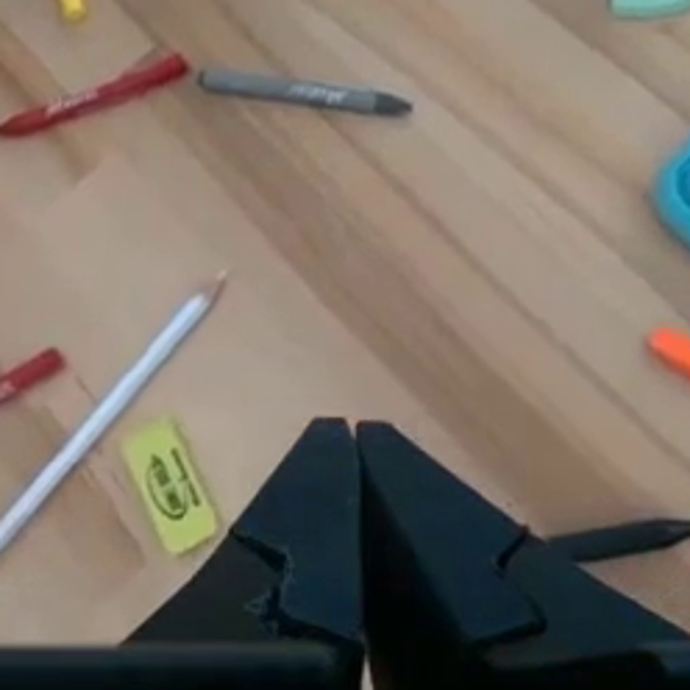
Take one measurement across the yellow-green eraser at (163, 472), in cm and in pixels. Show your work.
True size ≈ 4.8 cm
Opposite edges: (143, 426), (196, 545)
Size in pixels = sqrt((196 - 143)^2 + (545 - 426)^2) = 130 px
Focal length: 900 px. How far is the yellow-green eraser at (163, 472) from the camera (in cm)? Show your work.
Distance = focal length * true size / size in pixels = 900 * 4.8 / 130 = 33.2 cm
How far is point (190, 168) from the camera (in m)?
0.367
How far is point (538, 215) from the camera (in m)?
0.334
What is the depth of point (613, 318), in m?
0.318
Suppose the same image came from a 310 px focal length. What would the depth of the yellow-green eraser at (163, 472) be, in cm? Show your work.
Distance = focal length * true size / size in pixels = 310 * 4.8 / 130 = 11.4 cm
